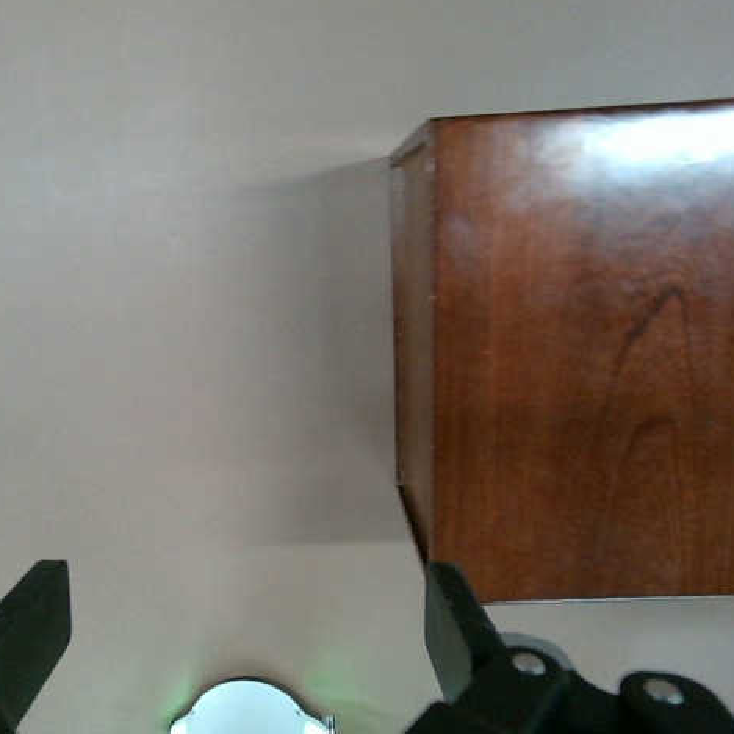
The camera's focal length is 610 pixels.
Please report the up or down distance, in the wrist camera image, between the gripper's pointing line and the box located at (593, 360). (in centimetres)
Approximately 4.4 cm up.
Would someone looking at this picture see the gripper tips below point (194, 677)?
No.
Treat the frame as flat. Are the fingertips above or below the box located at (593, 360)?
In the frame, the fingertips are below the box located at (593, 360).
